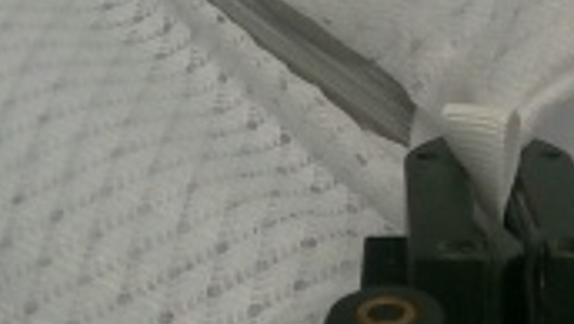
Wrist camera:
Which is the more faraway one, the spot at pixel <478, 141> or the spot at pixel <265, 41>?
the spot at pixel <265, 41>
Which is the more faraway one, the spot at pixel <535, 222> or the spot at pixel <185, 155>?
the spot at pixel <185, 155>
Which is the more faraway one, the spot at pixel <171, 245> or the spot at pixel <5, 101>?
the spot at pixel <5, 101>
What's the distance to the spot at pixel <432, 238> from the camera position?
3.1 inches
